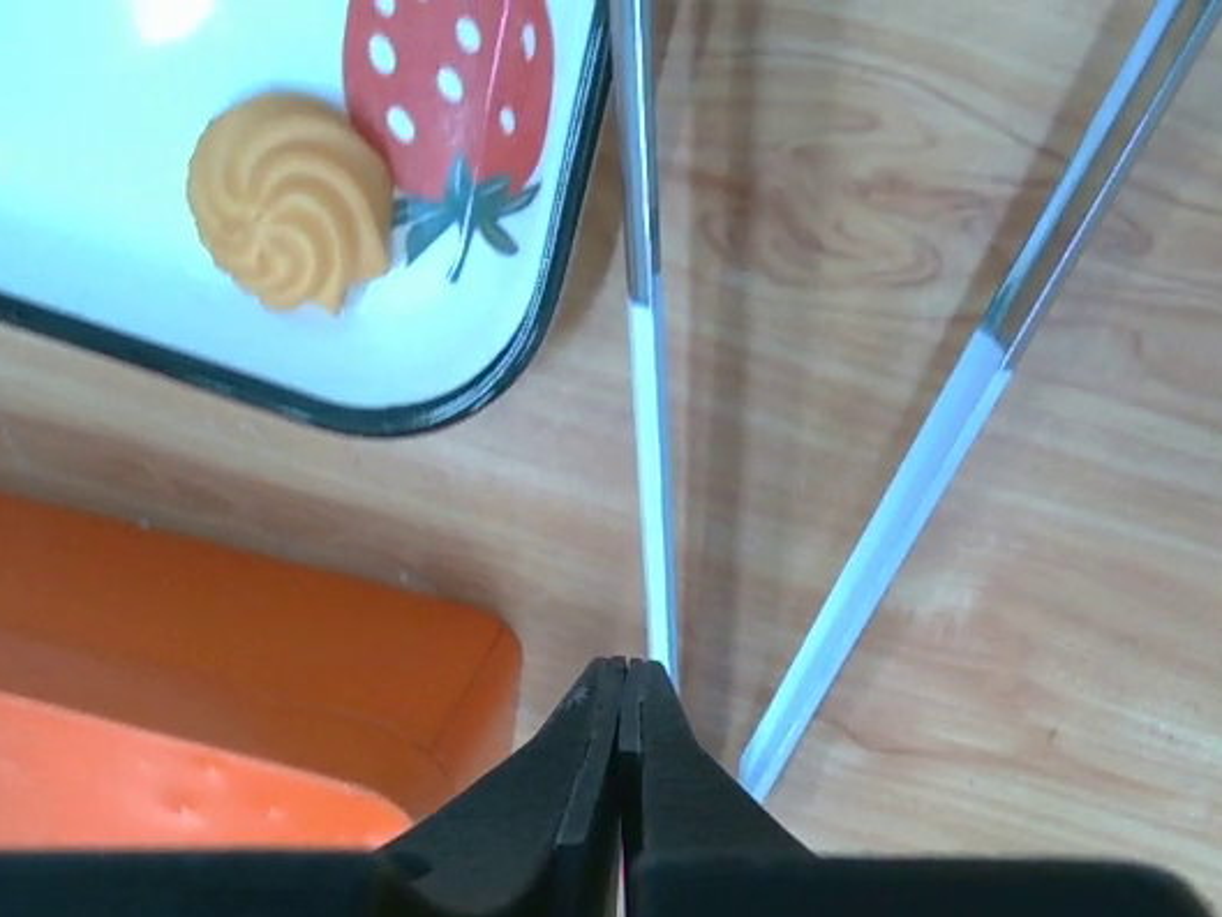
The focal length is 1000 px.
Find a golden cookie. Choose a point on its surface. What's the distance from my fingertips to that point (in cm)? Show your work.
Where the fingertips would meet: at (627, 679), depth ≈ 14.9 cm
Golden cookie: at (285, 174), depth ≈ 18.5 cm
Ahead = object depth − fingertip depth = 18.5 − 14.9 = 3.6 cm
Right of the fingertips ≈ -6.6 cm
Down from the fingertips ≈ -9.0 cm
Straight-line distance = √(ahead² + right² + down²) = √(3.6² + (-6.6)² + (-9.0)²) = 11.7 cm
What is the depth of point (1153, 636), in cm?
22.0
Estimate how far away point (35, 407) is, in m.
0.24
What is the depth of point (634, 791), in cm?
9.3
